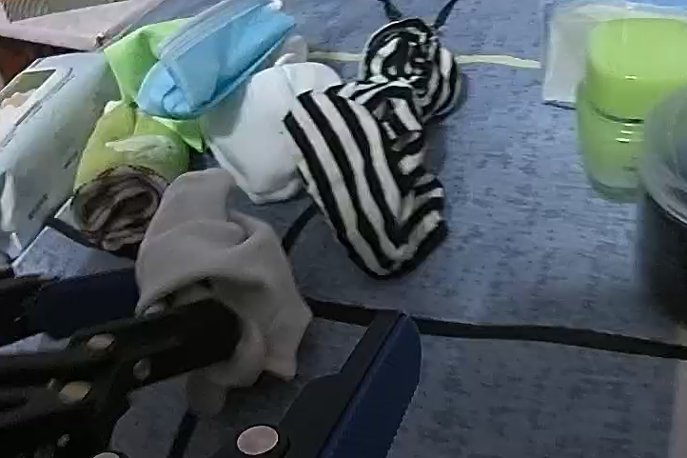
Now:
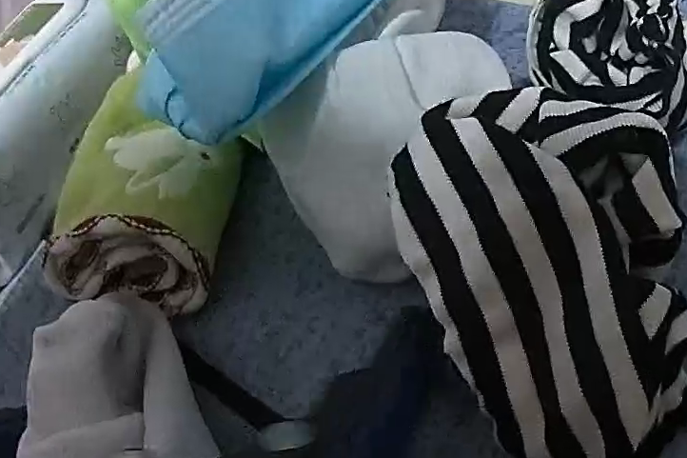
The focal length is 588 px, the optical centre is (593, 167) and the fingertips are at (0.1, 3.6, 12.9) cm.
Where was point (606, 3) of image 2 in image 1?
[398, 45]
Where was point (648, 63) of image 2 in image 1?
[420, 72]
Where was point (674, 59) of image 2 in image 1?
[432, 67]
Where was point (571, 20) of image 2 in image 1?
[381, 58]
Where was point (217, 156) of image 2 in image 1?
[176, 148]
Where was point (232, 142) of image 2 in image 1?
[185, 144]
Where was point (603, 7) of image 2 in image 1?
[397, 47]
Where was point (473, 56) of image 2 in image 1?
[323, 73]
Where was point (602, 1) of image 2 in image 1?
[396, 44]
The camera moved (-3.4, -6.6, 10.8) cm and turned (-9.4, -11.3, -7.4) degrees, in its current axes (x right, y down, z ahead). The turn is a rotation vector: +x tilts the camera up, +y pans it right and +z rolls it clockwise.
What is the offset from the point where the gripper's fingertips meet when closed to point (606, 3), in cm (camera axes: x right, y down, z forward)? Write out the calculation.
In image 1: (398, 45)
Lens distortion: too large to triangulate
Depth by eye ~ 16.4 cm
Right of the camera = (x - centre x) * depth / focal length = (606 - 593) * 16.4 / 588 = 0.4 cm
Down from the camera = (y - centre y) * depth / focal length = (3 - 167) * 16.4 / 588 = -4.6 cm
From the fingertips = (right, down, depth) - fingertips = (0.4, -4.6, 16.4) - (0.1, 3.6, 12.9) = (0.3, -8.2, 3.5) cm
Between the fingers? no
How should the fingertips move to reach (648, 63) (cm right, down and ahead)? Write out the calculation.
In image 1: (420, 72)
Lens distortion: small
Without the rotation = (420, 72) rotated by (9.4, 11.3, 7.4) degrees = (556, -40)
Parallax in y = -40 - 63 = -103 px
Pixels from centre = -40 - 167 = -207 px
Depth = (focal length * move down - pixels from centre * move ahead) / parallax = (588 * (-6.6) - (-207) * 10.8) / (-103) = (-3880.8 - (-2235.6)) / (-103) = -1645.2 / (-103) = 16.0 cm
Right of the camera = (x - centre x) * depth / focal length = (648 - 593) * 16.0 / 588 = 1.5 cm
Down from the camera = (y - centre y) * depth / focal length = (63 - 167) * 16.0 / 588 = -2.8 cm
From the fingertips = (right, down, depth) - fingertips = (1.5, -2.8, 16.0) - (0.1, 3.6, 12.9) = (1.4, -6.4, 3.1) cm
Between the fingers? no
